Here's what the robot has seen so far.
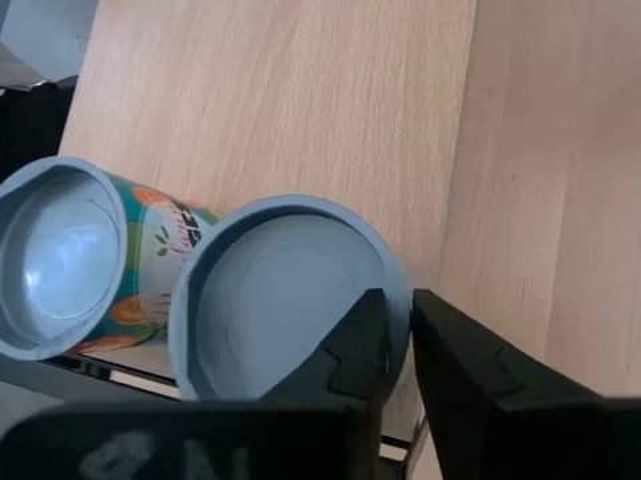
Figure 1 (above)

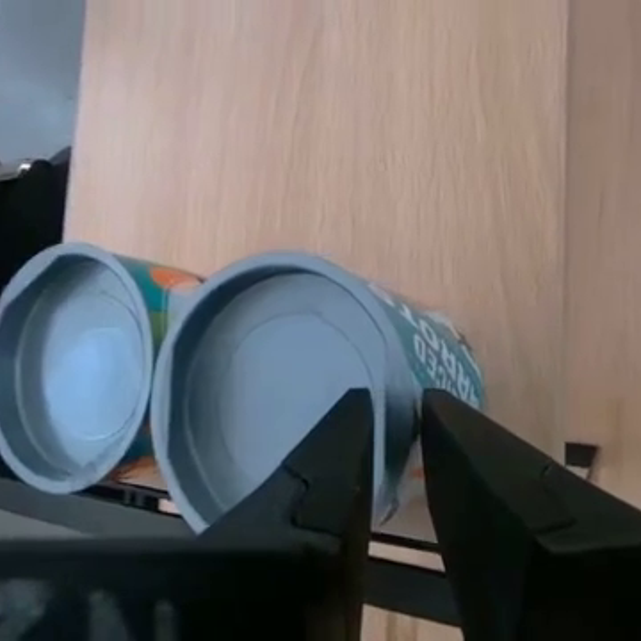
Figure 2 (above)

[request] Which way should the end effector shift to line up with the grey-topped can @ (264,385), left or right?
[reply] left
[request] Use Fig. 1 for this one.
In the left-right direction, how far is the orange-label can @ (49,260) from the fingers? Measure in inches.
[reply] left by 4.2 inches
